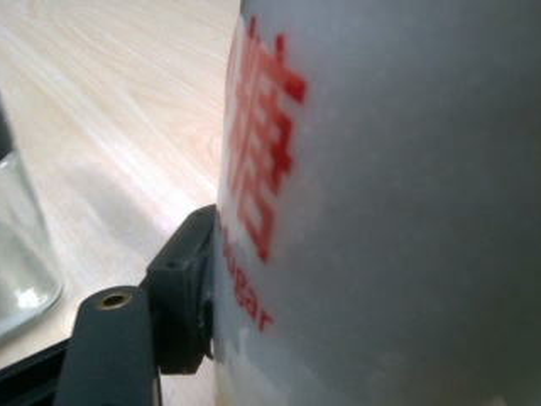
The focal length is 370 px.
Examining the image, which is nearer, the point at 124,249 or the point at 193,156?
the point at 124,249

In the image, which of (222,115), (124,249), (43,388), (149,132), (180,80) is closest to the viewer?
(43,388)

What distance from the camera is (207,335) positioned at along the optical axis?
0.080m

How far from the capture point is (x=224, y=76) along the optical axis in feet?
1.151

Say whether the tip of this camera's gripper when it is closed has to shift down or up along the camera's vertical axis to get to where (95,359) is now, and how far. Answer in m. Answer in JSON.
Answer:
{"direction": "down", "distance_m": 0.018}

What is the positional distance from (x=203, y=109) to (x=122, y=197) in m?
0.118

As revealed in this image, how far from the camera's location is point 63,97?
0.922 ft

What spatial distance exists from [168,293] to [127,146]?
189 mm

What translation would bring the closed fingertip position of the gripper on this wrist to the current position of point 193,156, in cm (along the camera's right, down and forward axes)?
(-6.7, -3.7, 13.2)

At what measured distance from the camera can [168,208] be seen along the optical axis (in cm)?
20.2

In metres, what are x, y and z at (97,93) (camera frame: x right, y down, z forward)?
(-0.133, -0.084, 0.292)

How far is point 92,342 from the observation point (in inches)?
2.46

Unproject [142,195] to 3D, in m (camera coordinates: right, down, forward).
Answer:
(-0.070, -0.004, 0.208)

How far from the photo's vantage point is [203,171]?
23.2 cm

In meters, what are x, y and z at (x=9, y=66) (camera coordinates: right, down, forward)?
(-0.207, -0.108, 0.306)

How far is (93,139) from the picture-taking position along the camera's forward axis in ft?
0.801

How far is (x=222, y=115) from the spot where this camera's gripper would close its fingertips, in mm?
202

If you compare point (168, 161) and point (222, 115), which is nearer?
point (168, 161)

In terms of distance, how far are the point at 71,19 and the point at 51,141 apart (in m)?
0.248

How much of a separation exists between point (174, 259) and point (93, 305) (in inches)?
0.66

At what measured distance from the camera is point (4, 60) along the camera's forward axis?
0.313 m

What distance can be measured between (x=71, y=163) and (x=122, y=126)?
51 mm

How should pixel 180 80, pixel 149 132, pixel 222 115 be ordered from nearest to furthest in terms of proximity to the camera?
pixel 149 132
pixel 222 115
pixel 180 80

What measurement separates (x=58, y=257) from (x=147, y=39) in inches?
11.99

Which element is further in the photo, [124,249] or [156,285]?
[124,249]

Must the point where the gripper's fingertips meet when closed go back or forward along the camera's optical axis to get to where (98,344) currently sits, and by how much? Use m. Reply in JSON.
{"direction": "back", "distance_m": 0.049}

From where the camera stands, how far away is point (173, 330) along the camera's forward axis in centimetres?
7.8
